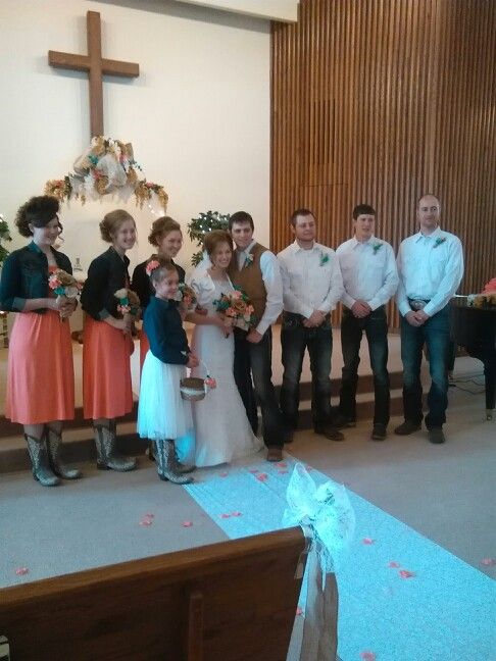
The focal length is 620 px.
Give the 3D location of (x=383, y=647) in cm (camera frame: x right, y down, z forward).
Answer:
(48, 112, 217)

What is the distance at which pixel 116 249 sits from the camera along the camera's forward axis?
3.61 meters

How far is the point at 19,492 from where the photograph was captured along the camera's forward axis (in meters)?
3.48

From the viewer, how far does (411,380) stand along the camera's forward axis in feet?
14.7

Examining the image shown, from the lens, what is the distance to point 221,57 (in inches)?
301

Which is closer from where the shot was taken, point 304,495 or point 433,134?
point 304,495

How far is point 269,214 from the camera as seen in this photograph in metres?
8.24

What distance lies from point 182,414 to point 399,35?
5.58 metres

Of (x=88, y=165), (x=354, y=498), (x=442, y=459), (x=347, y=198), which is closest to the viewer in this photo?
(x=354, y=498)

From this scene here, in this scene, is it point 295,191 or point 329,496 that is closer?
point 329,496

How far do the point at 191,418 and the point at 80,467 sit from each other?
2.59ft

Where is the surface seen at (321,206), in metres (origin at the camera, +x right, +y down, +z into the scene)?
(0.96, -1.61, 7.99)

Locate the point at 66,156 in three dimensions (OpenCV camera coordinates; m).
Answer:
(-2.05, -1.97, 6.98)

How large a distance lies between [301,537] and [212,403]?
255 cm

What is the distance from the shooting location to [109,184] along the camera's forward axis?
6613 millimetres

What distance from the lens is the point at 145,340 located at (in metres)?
3.94

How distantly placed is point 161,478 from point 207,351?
32.2 inches

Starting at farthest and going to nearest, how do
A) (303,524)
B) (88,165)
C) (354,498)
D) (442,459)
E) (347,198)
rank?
1. (347,198)
2. (88,165)
3. (442,459)
4. (354,498)
5. (303,524)

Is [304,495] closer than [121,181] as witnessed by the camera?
Yes

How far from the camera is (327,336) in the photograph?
4.25 metres

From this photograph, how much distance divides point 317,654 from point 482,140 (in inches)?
274

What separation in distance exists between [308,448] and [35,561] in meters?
2.07

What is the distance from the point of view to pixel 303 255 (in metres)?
4.20
